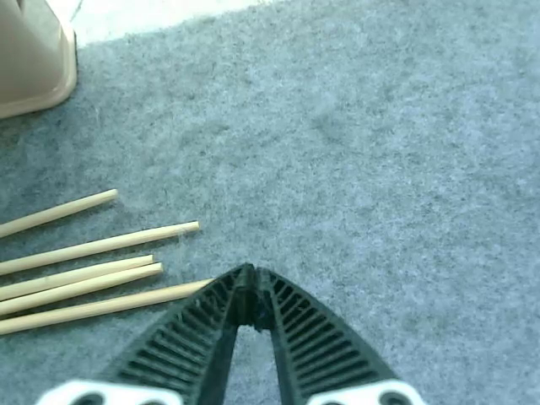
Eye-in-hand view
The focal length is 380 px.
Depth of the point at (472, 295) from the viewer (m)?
Approx. 0.160 m
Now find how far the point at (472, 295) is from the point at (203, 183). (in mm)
Approx. 131 mm
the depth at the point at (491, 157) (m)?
Approx. 0.187 m
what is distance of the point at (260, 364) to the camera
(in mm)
Approx. 153 mm
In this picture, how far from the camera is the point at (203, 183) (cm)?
Approx. 18.8 cm
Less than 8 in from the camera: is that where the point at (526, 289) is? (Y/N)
Y
